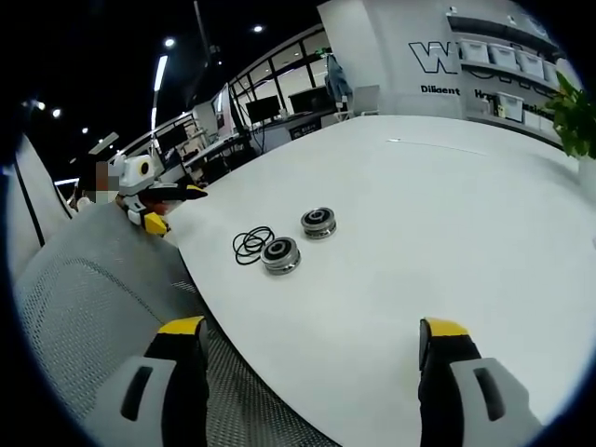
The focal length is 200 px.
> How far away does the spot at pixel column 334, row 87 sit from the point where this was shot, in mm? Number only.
2028
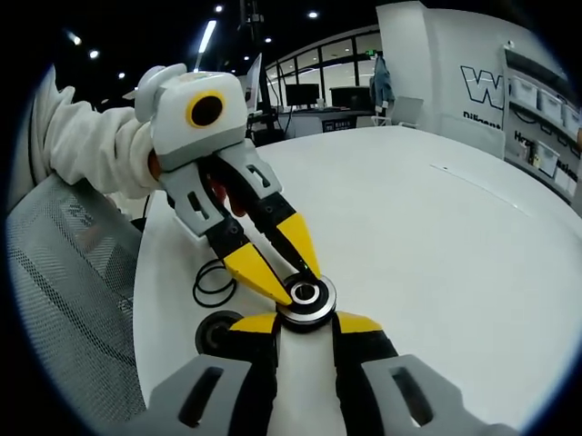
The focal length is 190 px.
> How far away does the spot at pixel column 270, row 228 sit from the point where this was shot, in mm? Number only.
134
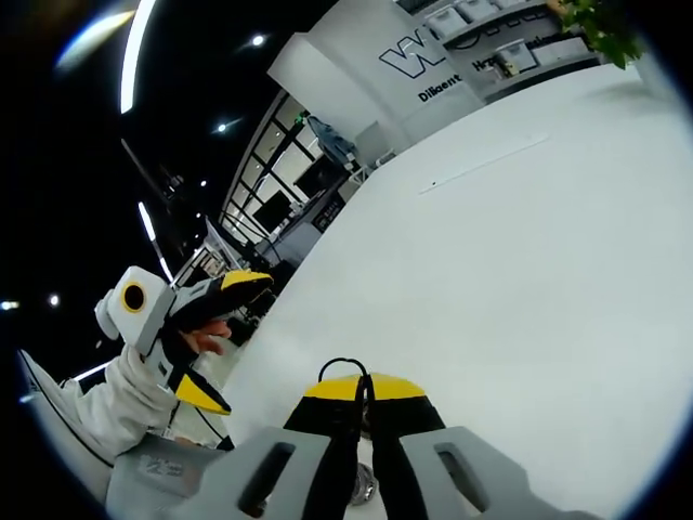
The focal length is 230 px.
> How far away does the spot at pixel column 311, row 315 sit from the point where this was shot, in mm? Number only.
402
